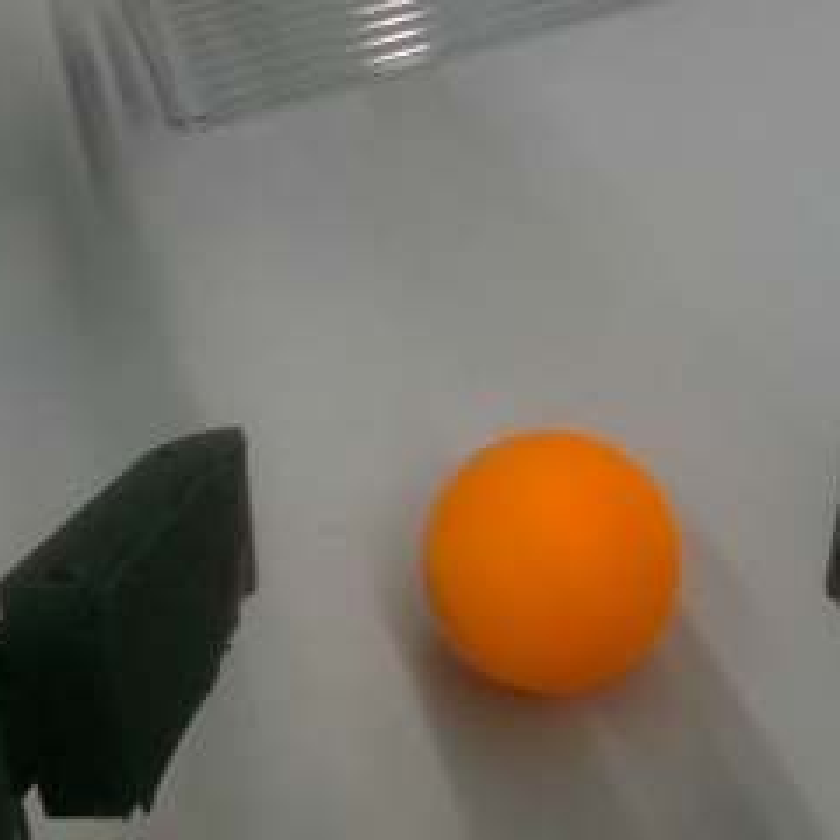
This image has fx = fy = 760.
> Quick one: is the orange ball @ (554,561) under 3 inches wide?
Yep
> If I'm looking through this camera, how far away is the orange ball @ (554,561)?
I'd estimate 106 millimetres.
